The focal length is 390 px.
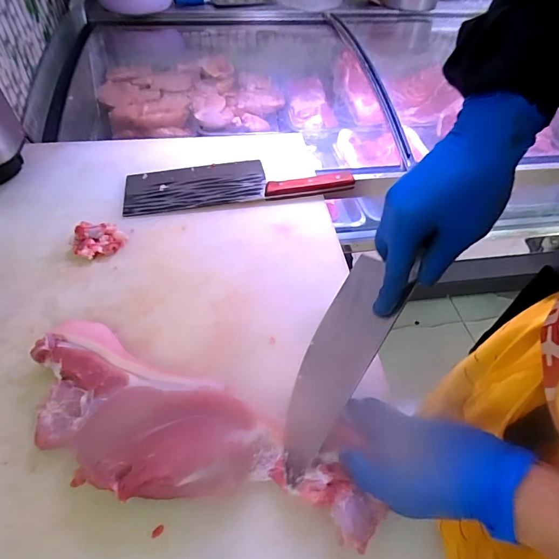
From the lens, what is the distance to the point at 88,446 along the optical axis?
307 millimetres

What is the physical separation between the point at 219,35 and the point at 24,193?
3.026 feet

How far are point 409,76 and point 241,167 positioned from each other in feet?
3.307

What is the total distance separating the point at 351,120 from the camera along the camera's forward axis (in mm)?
1211

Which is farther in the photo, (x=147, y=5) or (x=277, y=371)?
(x=147, y=5)

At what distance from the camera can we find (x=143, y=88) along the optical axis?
4.109 ft

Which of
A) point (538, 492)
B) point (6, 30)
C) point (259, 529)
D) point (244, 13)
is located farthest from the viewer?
point (244, 13)

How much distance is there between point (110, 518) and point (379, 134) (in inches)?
45.25

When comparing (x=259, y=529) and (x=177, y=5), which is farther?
(x=177, y=5)

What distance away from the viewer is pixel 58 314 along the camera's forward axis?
42.6cm

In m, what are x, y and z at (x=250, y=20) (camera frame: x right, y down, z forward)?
(-0.089, -0.793, 1.198)

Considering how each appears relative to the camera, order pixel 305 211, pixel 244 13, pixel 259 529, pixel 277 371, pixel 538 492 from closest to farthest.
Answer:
pixel 538 492
pixel 259 529
pixel 277 371
pixel 305 211
pixel 244 13

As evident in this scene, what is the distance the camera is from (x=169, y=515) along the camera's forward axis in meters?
0.305

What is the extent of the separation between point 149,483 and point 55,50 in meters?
1.199

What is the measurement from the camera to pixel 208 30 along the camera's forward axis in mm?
1197

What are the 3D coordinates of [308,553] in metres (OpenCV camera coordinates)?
(0.022, 0.207, 0.296)

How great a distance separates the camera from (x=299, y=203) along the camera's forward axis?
22.31 inches

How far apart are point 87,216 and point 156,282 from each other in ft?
0.546

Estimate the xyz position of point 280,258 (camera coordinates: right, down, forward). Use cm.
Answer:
(0.1, -2.6, 49.1)

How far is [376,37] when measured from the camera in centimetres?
128.2

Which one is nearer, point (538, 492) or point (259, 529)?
point (538, 492)

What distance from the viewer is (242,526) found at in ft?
0.994

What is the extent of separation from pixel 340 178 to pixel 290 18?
92.2 centimetres
